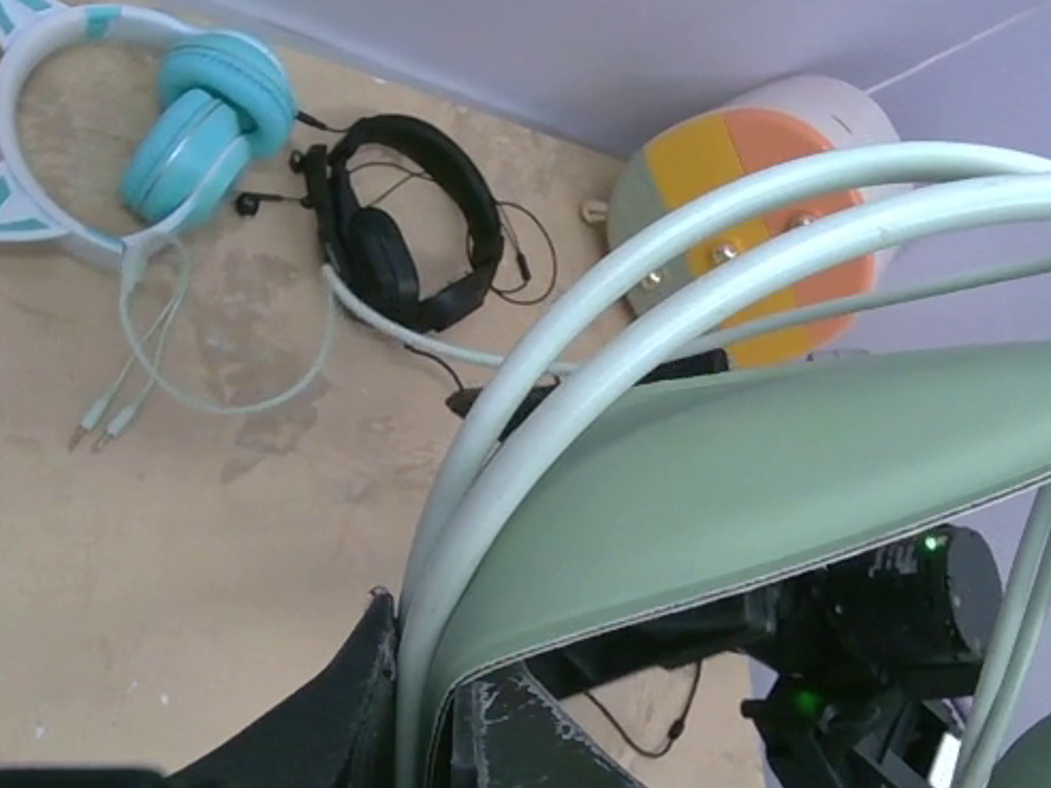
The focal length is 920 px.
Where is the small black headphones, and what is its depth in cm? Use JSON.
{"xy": [357, 229], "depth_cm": 64.8}
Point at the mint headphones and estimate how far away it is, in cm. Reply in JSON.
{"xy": [225, 86], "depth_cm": 57.6}
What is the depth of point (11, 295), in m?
0.535
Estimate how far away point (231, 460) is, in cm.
61.1
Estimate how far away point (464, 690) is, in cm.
10.4
